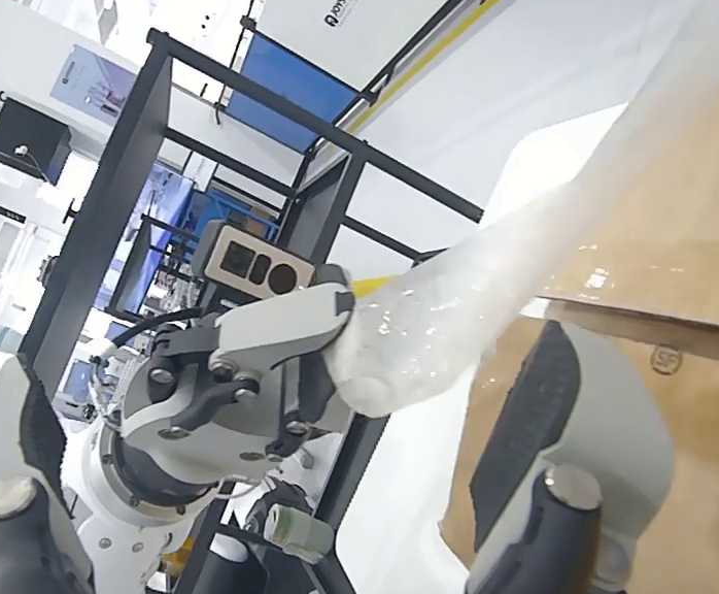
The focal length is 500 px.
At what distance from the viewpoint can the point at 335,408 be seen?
0.662 feet

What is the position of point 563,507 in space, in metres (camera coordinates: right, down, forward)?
(0.029, 0.030, 0.073)

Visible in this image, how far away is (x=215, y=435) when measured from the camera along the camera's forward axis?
0.200 metres

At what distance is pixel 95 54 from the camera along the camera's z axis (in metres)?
3.123

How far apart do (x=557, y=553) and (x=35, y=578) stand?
71 millimetres

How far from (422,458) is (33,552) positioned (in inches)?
21.96

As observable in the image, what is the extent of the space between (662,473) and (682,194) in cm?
15.8

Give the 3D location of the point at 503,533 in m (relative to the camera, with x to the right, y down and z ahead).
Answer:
(0.021, 0.035, 0.075)

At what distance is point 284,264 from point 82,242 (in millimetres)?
484

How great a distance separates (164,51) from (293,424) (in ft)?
2.160

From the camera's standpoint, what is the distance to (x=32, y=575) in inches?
2.39

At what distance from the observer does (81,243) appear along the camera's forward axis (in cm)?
62.6

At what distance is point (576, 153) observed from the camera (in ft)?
1.829

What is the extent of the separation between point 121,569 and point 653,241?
0.328m

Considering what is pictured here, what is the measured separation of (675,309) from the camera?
0.177m

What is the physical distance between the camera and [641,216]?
21.5cm

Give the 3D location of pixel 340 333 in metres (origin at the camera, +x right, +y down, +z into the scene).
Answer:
(-0.008, 0.014, 0.171)

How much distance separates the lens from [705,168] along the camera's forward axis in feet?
0.657
